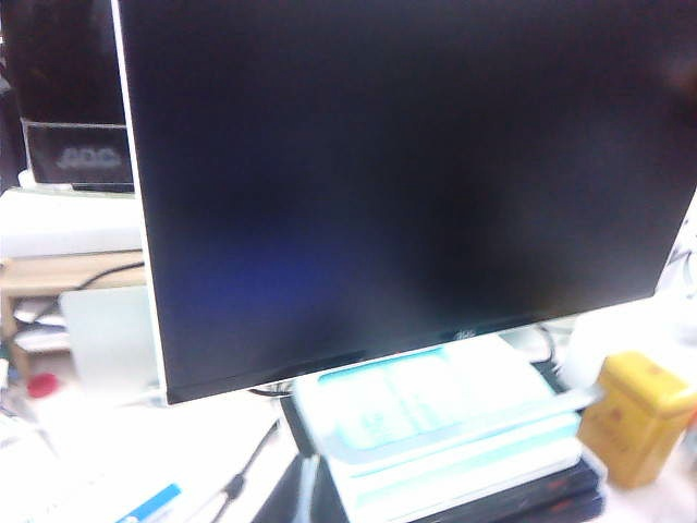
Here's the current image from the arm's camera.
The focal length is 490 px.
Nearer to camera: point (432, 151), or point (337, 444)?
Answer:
Point (432, 151)
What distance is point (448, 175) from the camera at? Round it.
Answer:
38 centimetres
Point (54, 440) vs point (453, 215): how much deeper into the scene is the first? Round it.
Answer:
16 centimetres
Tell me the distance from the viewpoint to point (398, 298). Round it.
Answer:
42 centimetres
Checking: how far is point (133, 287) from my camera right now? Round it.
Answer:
56 centimetres
